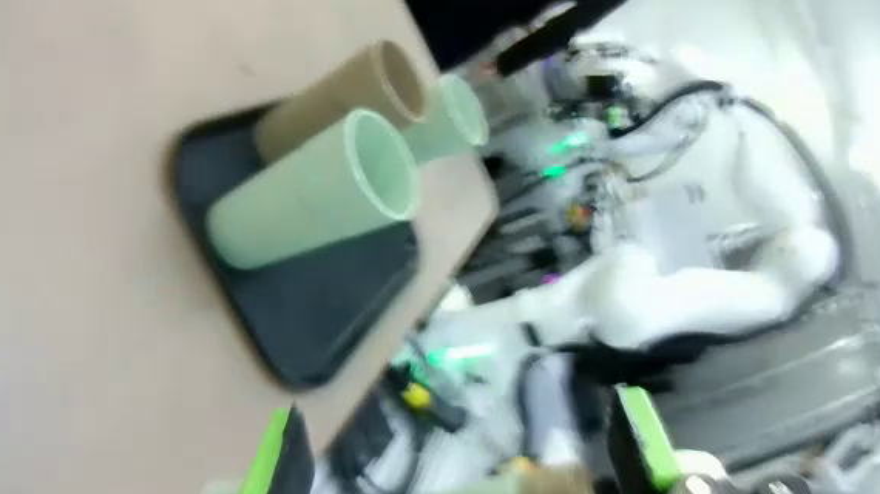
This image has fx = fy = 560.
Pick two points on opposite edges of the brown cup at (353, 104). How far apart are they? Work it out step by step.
Physical span ≈ 17.2 cm
Endpoints: (258, 152), (416, 73)
Span in the image = √((416 − 258)² + (152 − 73)²) = 177 px
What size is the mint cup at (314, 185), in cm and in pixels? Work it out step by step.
Physical span ≈ 18.0 cm
Endpoints: (206, 219), (411, 155)
Span in the image = √((411 − 206)² + (219 − 155)²) = 215 px
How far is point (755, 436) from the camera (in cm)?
314.9
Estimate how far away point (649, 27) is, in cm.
434.0
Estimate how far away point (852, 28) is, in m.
2.614
